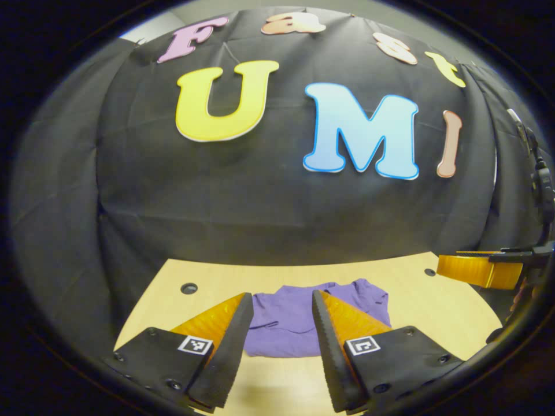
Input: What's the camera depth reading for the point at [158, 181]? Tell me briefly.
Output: About 22.1 in from the camera.
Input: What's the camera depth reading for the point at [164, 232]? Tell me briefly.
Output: About 24.7 in from the camera.
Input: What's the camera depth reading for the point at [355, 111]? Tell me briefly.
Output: About 18.4 in from the camera.
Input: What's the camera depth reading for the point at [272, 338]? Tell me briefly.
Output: About 13.4 in from the camera.
